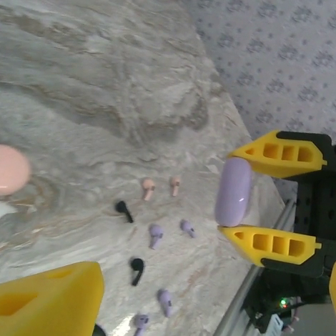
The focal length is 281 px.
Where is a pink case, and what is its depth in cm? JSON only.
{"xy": [1, 169], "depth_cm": 25.7}
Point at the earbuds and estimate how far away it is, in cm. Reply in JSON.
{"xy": [155, 234], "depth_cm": 39.1}
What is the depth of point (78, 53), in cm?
39.4
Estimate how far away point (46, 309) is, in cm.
6.5
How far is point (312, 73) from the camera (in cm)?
66.8
